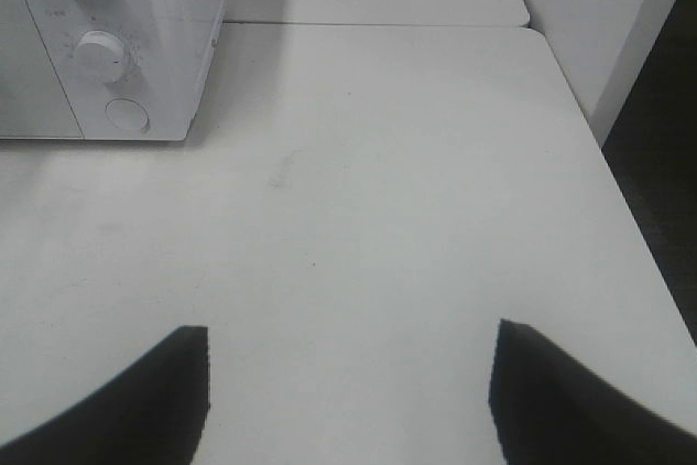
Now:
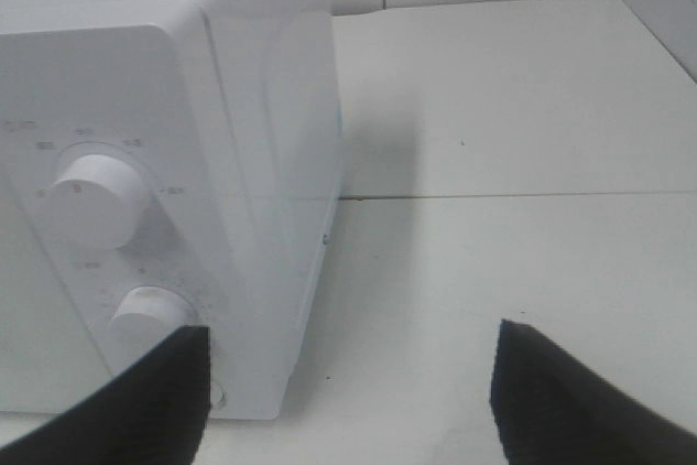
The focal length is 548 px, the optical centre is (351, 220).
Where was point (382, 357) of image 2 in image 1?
[255, 116]
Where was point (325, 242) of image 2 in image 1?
[213, 45]
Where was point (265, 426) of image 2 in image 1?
[176, 151]
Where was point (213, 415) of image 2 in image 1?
[140, 138]
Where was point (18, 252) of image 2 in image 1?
[7, 3]
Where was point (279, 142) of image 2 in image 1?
out of view
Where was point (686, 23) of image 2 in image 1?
out of view
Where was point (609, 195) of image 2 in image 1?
[421, 26]
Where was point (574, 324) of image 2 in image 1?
[380, 99]
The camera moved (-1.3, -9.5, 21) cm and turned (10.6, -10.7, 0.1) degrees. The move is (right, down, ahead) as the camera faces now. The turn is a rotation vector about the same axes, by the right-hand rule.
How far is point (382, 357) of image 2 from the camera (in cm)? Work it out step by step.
Same point in image 1: (255, 116)
Lens distortion: small
With the camera's turn undone = (255, 116) rotated by (-10.6, 10.7, -0.1) degrees = (359, 220)
Shift in y = 220 - 357 = -137 px
Pixels from centre = 220 - 220 = 0 px
Depth = (focal length · move down - pixels from centre · move ahead) / shift = (548 · (-9.5) - 0 · 21) / (-137) = (-5206 - 0) / (-137) = -5206 / (-137) = 38.0 cm
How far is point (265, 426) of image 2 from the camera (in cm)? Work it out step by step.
Same point in image 1: (176, 151)
Lens distortion: small
With the camera's turn undone = (176, 151) rotated by (-10.6, 10.7, -0.1) degrees = (285, 254)
Shift in y = 254 - 426 = -172 px
Pixels from centre = 254 - 220 = 34 px
Depth = (focal length · move down - pixels from centre · move ahead) / shift = (548 · (-9.5) - 34 · 21) / (-172) = (-5206 - 714) / (-172) = -5920 / (-172) = 34.4 cm
